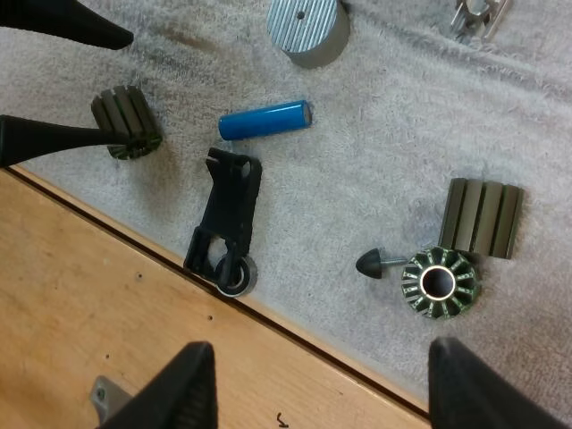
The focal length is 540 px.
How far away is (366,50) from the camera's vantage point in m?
0.363

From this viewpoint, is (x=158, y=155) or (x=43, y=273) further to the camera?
(x=43, y=273)

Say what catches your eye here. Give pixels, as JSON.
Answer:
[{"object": "dark toothed ring", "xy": [440, 283]}]

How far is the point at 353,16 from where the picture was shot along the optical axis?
1.205 ft

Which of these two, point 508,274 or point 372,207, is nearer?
point 508,274

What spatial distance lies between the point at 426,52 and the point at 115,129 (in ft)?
0.723

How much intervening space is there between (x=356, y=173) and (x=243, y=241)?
9.1 centimetres

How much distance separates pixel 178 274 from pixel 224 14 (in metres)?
0.197

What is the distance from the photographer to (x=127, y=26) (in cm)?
44.1

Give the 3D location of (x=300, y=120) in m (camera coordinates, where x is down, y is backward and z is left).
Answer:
(-0.069, -0.363, -0.005)

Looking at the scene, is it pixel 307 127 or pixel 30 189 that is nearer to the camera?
pixel 307 127

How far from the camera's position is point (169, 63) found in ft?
1.386

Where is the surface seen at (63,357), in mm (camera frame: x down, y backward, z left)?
(109, -444, 185)

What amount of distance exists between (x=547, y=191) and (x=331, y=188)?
13.1 cm

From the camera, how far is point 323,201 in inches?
14.48

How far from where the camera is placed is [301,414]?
0.364 m

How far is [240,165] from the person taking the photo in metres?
0.386

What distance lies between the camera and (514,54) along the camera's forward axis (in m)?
0.327
